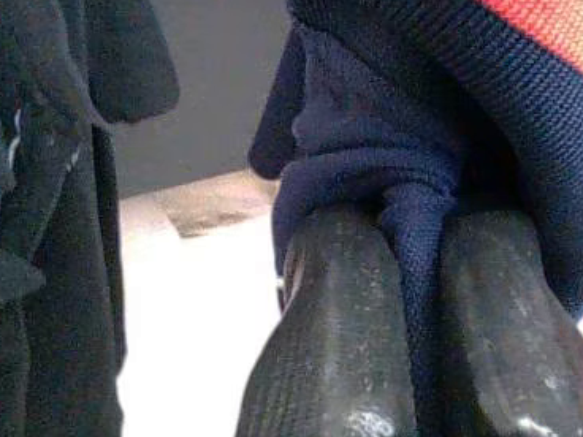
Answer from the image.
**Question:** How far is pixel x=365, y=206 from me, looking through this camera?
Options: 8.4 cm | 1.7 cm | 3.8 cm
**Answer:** 8.4 cm

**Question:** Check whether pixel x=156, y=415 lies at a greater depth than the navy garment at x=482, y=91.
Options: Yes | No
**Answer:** Yes

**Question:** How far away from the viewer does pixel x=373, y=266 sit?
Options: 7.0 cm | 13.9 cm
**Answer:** 7.0 cm

